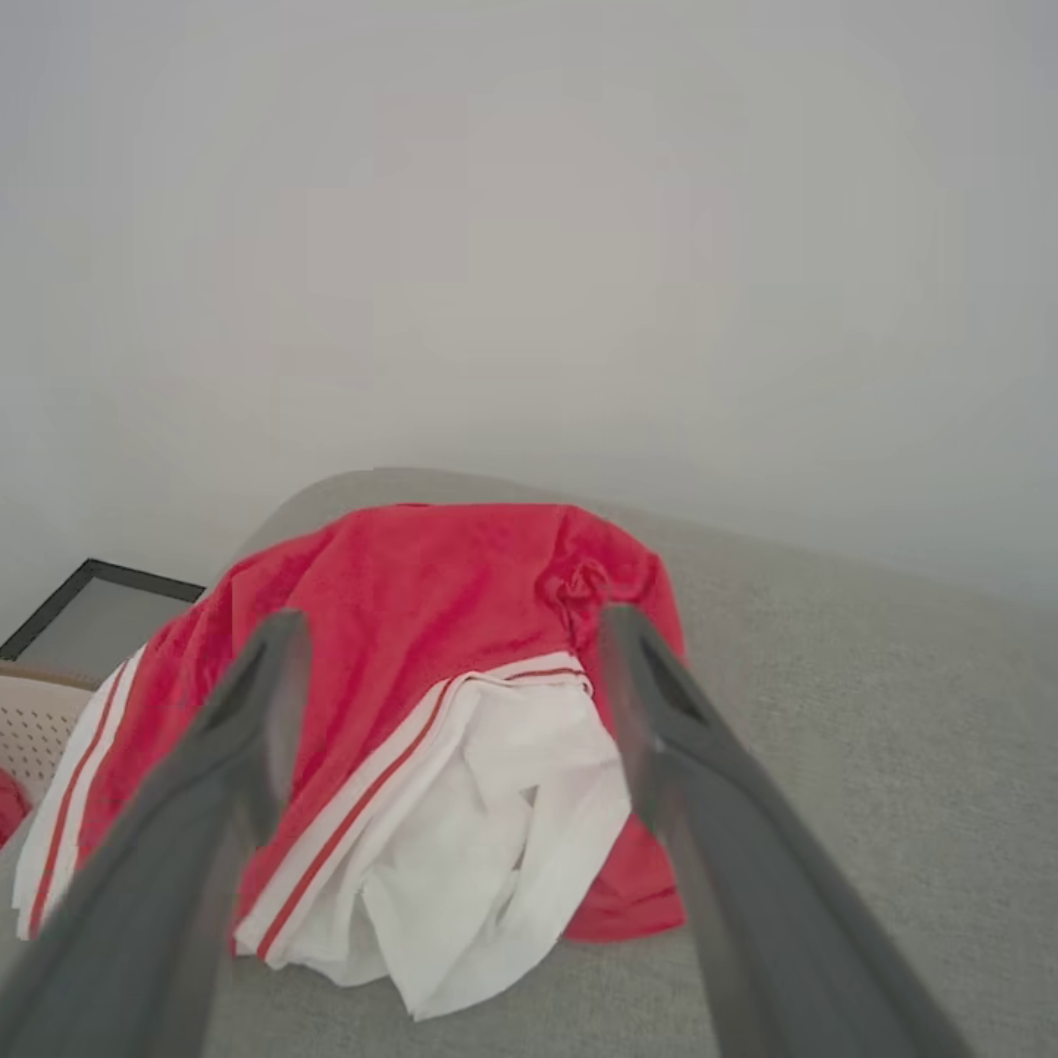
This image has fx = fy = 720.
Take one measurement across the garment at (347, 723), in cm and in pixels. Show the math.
True span ≈ 18.8 cm
Endpoints: (347, 516), (347, 983)
Span in pixels = 983 - 516 = 467 px
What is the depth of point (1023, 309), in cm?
43.6
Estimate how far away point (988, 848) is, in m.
0.274
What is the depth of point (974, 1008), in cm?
23.0
